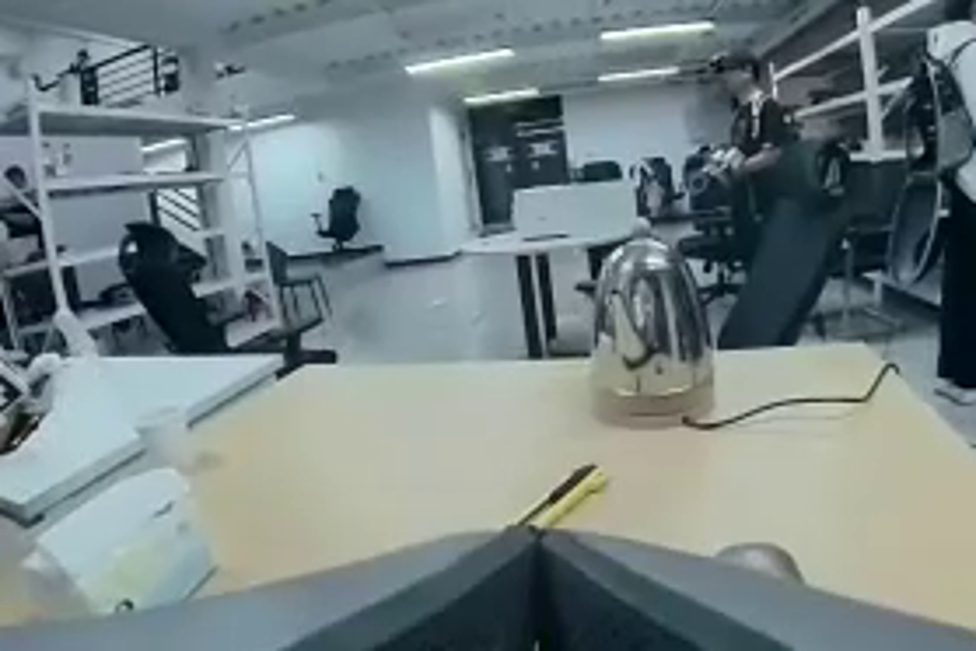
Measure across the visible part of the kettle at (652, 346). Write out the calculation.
Real span ≈ 21.1 cm
Opposite edges: (652, 236), (652, 414)
Apparent span = 414 − 236 = 178 px
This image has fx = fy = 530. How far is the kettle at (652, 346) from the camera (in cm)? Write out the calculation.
Distance = focal length × real span ÷ apparent span = 530 × 21.1 ÷ 178 = 62.8 cm
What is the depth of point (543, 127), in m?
5.276
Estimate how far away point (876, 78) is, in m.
3.033
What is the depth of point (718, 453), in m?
0.529
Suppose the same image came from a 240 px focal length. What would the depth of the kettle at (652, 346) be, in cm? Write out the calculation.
Distance = focal length × real span ÷ apparent span = 240 × 21.1 ÷ 178 = 28.4 cm
